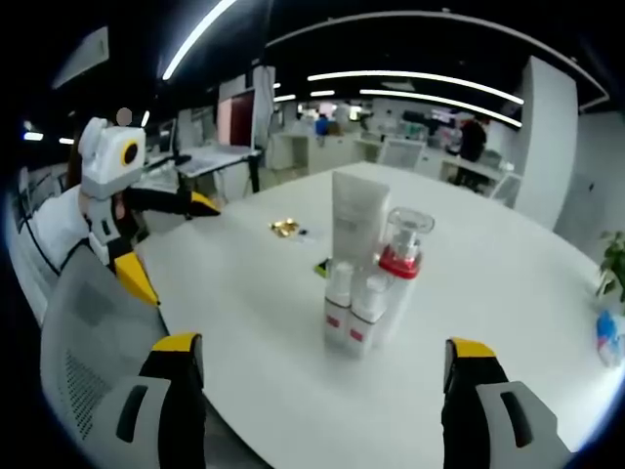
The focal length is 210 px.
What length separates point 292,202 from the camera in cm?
60.0

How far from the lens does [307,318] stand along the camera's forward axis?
270 millimetres

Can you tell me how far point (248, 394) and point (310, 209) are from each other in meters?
0.471

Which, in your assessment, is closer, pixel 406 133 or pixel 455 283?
pixel 455 283

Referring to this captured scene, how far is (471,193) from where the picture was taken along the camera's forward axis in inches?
31.76

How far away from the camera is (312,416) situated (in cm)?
15.7

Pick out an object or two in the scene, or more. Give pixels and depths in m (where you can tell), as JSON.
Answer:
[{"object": "white tabletop", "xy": [508, 293]}, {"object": "upright white tube", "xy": [357, 223], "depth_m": 0.187}]

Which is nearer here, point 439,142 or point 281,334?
point 281,334

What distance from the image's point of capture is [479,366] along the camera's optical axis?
5.9cm

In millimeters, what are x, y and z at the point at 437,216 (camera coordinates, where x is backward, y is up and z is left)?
(-557, 82, -341)

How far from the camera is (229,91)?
10.401ft

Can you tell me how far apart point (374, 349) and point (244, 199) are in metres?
0.580

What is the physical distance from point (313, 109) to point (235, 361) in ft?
16.378

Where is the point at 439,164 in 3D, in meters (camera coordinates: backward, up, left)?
(-1.982, 0.903, -1.313)

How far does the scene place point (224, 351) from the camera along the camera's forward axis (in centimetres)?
21.5

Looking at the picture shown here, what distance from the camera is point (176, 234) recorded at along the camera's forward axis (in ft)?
1.475

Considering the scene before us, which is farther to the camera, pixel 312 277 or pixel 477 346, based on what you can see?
pixel 312 277

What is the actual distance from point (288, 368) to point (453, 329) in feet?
0.769
